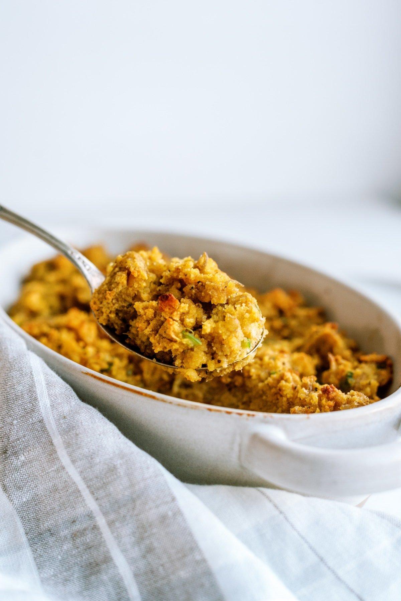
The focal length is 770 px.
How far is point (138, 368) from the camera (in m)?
0.419
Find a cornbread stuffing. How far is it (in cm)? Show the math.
Location: (262, 384)
Edges: (9, 309), (385, 384)
Size in pixels = √((385 - 9)² + (384 - 309)²) = 383 px
Actual size ≈ 21.0 cm
Distance from the camera = focal length × actual size / size in pixels = 770 × 21.0 / 383 = 42.2 cm
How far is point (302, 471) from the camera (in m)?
0.331
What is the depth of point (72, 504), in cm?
33.7
